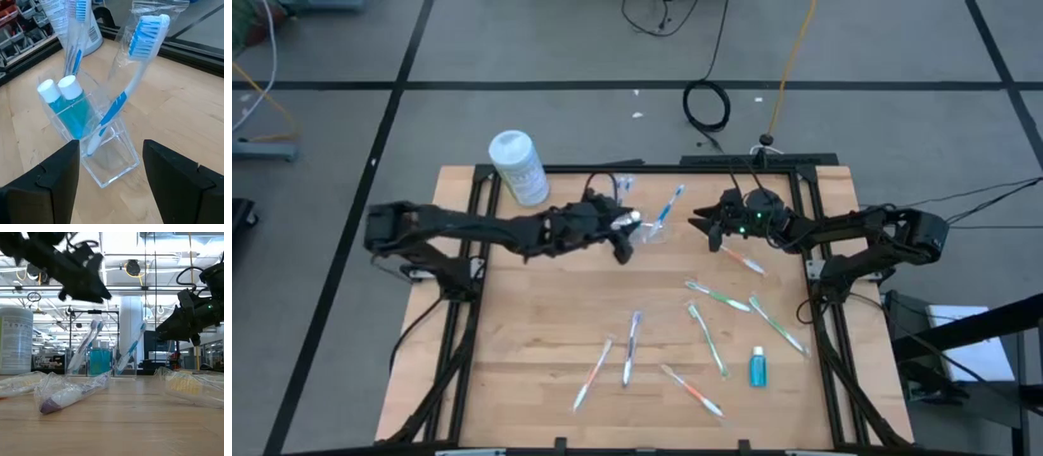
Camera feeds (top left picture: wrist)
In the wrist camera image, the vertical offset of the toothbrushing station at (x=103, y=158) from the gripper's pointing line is 8.8 cm down.
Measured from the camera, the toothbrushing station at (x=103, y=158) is 25.6 cm away.
